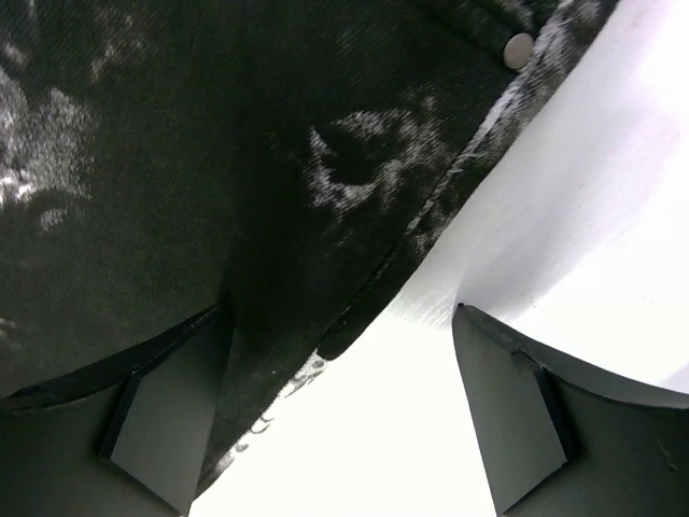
1. Robot, how far forward along the gripper's axis is the button from your fingertips? A rough figure will do.
19 millimetres.
2. what's the side-to-side gap from the fingers to the button
A rough figure will do.
Right 42 millimetres.
